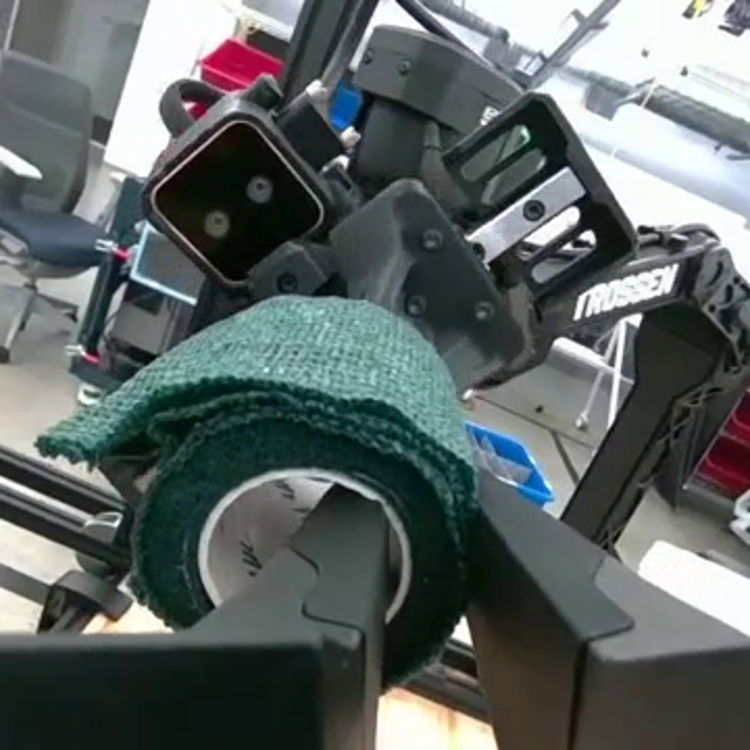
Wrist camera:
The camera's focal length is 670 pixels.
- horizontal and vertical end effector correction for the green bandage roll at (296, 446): 1.9cm left; 1.6cm up
